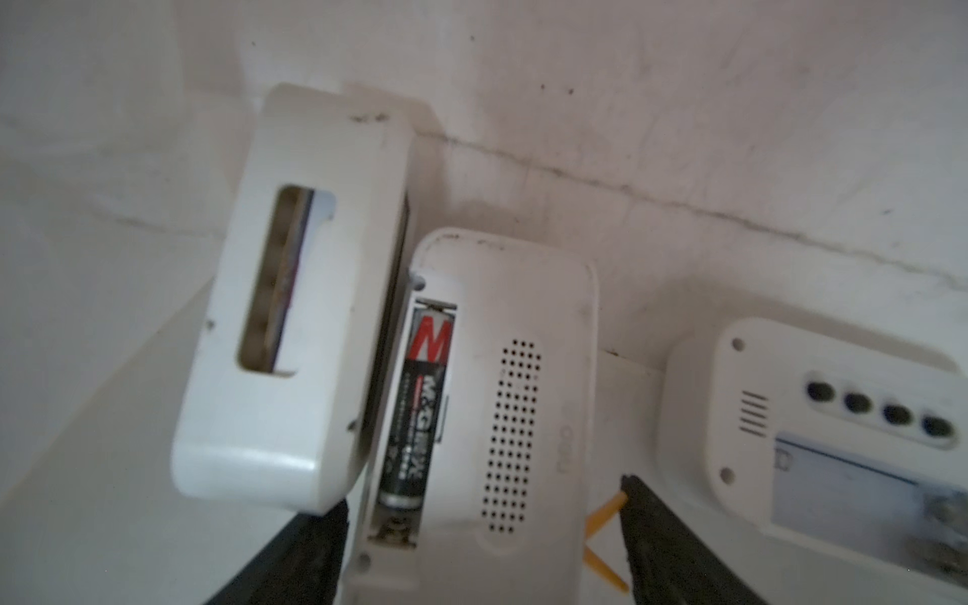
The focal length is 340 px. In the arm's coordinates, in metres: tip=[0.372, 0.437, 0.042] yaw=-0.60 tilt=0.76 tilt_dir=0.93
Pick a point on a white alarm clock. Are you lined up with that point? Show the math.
White alarm clock: pixel (523, 366)
Spot straight below the gripper: (482, 497)
Offset right in the image: about 0.009 m
Offset up in the image: about 0.030 m
Image right, in the arm's axes = (cos(yaw), sin(yaw)) = (cos(-0.60), sin(-0.60)) = (0.825, -0.565)
Image up, in the arm's axes = (-sin(yaw), cos(yaw)) = (0.565, 0.825)
Move = offset right * image right + offset up * image up = 0.009 * (0.825, -0.565) + 0.030 * (0.565, 0.825) = (0.024, 0.020) m
Target = tip + move = (0.372, 0.437) + (0.024, 0.020) = (0.396, 0.457) m
Length of the move = sqrt(0.024^2 + 0.020^2) = 0.031 m
Lined up (within 0.02 m)? 0.031 >= 0.02, so no
